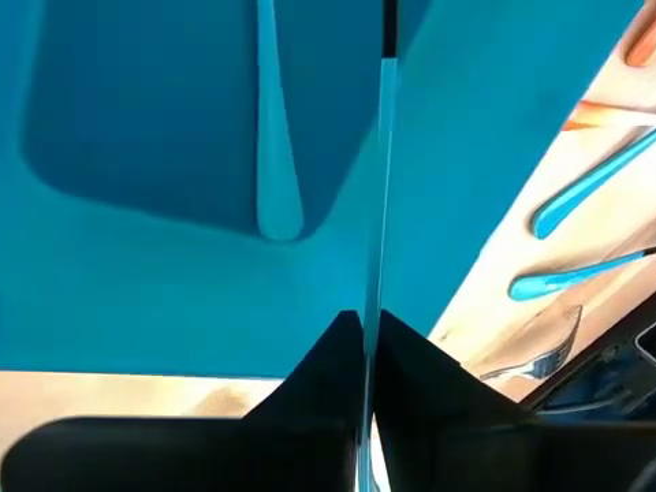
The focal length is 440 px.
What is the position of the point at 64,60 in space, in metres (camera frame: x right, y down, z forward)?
(-0.071, -0.050, 0.118)

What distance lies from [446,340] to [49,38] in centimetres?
23.2

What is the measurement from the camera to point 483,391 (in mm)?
66

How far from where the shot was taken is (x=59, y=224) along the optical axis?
13.1 cm

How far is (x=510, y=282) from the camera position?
25.6 cm

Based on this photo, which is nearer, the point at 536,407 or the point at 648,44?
the point at 648,44

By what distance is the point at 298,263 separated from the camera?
0.173 m

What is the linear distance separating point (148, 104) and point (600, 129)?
0.680 feet

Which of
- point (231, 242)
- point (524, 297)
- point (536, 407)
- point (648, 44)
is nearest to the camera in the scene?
point (231, 242)

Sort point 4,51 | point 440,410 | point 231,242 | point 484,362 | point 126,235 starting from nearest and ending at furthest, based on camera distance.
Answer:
1. point 440,410
2. point 4,51
3. point 126,235
4. point 231,242
5. point 484,362

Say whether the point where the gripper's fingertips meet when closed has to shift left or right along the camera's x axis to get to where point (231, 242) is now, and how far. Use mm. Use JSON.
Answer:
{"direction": "left", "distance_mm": 44}

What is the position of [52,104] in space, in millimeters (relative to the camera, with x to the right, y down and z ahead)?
(-77, -39, 121)

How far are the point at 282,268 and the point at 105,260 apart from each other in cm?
6.1

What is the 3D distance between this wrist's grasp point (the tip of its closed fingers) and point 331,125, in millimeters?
81

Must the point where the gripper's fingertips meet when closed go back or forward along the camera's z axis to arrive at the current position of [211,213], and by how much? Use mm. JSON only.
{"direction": "forward", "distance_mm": 48}

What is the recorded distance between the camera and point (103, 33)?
0.387 ft

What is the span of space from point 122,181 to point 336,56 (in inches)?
3.17

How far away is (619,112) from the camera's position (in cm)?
21.4

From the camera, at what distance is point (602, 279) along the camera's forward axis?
0.978ft

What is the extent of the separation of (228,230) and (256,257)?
1.4 centimetres

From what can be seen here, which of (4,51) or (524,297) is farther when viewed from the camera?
(524,297)

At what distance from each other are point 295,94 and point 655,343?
1.124 feet

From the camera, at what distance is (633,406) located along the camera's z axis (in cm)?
34.0

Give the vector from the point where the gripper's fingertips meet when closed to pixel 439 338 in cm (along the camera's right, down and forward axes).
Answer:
(5.6, 3.3, 14.7)

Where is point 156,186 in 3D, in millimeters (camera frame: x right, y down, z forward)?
(-57, -20, 145)

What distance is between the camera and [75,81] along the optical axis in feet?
0.397
